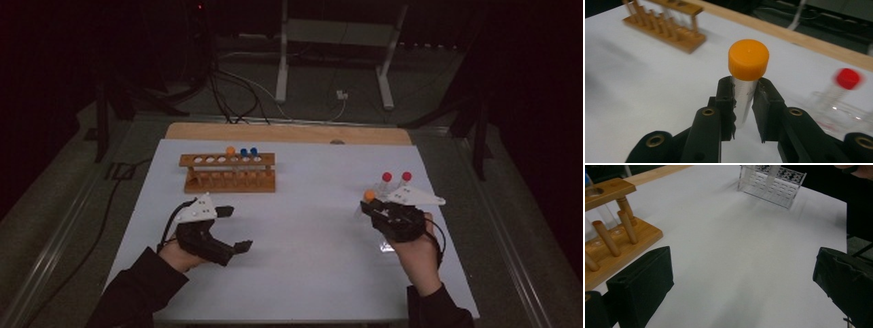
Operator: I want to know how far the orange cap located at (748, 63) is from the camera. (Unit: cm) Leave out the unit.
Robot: 5.9
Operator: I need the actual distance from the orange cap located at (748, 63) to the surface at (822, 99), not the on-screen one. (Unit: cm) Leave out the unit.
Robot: 16.3
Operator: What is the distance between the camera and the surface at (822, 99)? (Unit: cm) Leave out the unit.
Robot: 17.9
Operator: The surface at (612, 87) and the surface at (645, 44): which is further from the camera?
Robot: surface at (645, 44)
